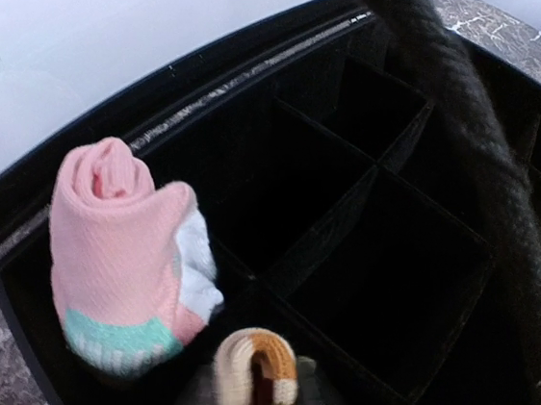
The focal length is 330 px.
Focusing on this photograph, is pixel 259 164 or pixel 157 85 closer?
pixel 157 85

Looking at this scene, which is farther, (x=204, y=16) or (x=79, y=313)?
(x=204, y=16)

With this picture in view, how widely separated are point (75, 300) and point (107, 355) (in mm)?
23

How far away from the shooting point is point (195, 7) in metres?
0.16

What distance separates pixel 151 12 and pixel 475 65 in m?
0.24

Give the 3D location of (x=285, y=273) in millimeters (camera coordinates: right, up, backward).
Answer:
(7, -31, -144)

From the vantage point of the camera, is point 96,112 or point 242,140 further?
point 242,140

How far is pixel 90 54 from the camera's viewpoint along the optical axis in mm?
125

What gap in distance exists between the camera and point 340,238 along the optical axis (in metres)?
0.18

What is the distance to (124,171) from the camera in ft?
0.30

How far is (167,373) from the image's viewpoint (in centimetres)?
10.8

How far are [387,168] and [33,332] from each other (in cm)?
17.5

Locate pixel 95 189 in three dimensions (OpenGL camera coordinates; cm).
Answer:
(-4.9, 0.4, -8.4)

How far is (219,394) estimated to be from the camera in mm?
75

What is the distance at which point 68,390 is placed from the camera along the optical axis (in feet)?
0.29

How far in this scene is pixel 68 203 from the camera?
0.07 meters

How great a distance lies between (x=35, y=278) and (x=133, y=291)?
0.07m

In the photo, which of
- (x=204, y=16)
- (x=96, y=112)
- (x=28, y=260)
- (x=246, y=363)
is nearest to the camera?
(x=246, y=363)

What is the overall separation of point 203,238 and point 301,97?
0.386ft

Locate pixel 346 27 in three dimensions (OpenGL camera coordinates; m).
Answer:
(0.057, 0.128, -0.216)

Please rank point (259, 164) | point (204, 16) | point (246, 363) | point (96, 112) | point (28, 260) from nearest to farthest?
1. point (246, 363)
2. point (28, 260)
3. point (96, 112)
4. point (204, 16)
5. point (259, 164)

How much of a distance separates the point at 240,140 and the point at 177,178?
0.138ft

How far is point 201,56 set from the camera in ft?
0.53
